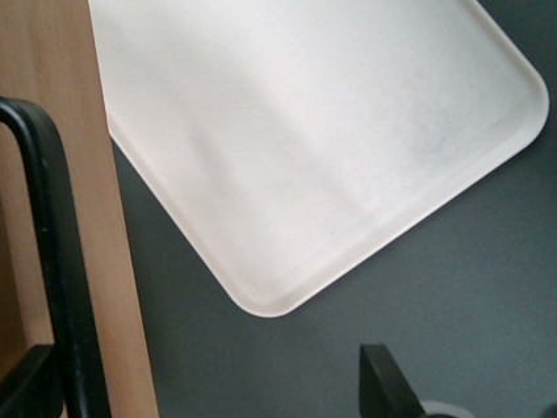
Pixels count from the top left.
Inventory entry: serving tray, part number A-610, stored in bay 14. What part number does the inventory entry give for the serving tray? A-610
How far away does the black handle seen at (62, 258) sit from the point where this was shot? 5.3 inches
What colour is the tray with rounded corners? The tray is white.
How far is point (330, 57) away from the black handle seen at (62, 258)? 11.2 inches
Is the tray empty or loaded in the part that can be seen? Empty
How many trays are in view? There is one tray in view.
